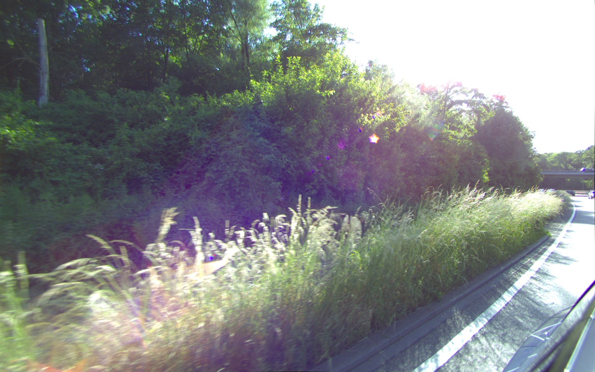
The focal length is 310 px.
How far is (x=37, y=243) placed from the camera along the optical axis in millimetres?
4558

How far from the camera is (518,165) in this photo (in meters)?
33.9

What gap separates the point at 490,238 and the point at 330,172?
14.8 feet

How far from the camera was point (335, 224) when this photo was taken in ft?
27.5

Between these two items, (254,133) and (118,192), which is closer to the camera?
(118,192)

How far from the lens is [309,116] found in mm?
9081

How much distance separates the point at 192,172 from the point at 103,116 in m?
6.17

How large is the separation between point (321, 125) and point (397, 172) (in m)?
5.02

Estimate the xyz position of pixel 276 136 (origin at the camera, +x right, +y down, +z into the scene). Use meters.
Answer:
(-0.46, -1.22, 8.45)

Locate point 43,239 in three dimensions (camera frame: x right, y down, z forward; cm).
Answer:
(-388, 85, 477)

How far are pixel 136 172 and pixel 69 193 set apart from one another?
4.78 feet

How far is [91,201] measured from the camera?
5.59m

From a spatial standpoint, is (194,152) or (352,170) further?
(352,170)

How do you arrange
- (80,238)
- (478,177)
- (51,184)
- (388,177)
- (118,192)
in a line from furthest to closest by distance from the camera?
(478,177)
(388,177)
(51,184)
(118,192)
(80,238)

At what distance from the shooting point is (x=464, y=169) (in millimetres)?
19183

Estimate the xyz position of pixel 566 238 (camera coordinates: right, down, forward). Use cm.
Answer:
(840, 165, 944)

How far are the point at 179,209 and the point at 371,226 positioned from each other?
606 cm

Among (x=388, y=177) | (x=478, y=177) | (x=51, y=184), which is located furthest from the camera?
(x=478, y=177)

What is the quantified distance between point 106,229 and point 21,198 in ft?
6.50

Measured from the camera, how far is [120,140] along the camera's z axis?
8739 mm

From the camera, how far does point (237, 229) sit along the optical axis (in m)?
6.28

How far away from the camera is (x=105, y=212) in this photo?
516 centimetres

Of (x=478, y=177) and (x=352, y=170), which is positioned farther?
(x=478, y=177)
